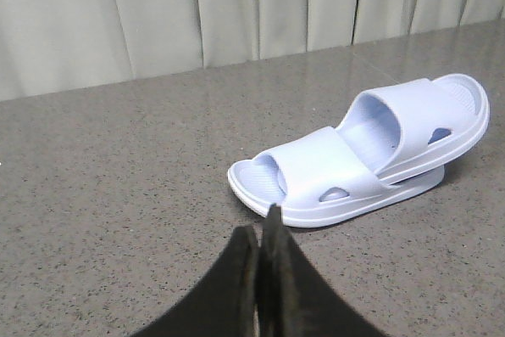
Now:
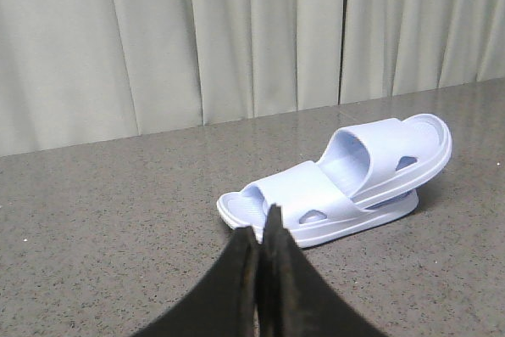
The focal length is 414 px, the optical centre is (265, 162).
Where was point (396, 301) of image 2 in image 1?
[424, 294]
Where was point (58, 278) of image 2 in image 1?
[60, 259]
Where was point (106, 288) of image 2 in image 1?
[112, 272]
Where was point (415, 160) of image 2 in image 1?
[450, 132]
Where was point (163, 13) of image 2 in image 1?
out of view
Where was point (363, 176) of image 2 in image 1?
[390, 148]
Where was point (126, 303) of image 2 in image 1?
[136, 291]
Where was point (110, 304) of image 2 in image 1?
[118, 292]
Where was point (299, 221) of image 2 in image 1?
[319, 199]
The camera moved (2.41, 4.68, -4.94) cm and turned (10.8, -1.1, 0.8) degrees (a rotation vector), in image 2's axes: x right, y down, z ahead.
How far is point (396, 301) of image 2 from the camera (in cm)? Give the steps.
In image 1: (424, 294)
Lens distortion: small
Without the rotation = (424, 294) rotated by (-10.8, 1.1, -0.8) degrees = (450, 386)
Shift in y = 386 - 301 = 85 px
Pixels from centre = 386 - 162 = 224 px
Depth = (focal length * move down - pixels from centre * move ahead) / shift = (414 * 4.68 - 224 * (-4.94)) / 85 = (1937.52 - (-1106.56)) / 85 = 3044.08 / 85 = 35.8 cm
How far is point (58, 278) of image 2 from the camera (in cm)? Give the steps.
In image 1: (60, 259)
Lens distortion: small
Without the rotation = (60, 259) rotated by (-10.8, 1.1, -0.8) degrees = (59, 348)
Shift in y = 348 - 278 = 70 px
Pixels from centre = 348 - 162 = 186 px
Depth = (focal length * move down - pixels from centre * move ahead) / shift = (414 * 4.68 - 186 * (-4.94)) / 70 = (1937.52 - (-918.84)) / 70 = 2856.36 / 70 = 40.8 cm
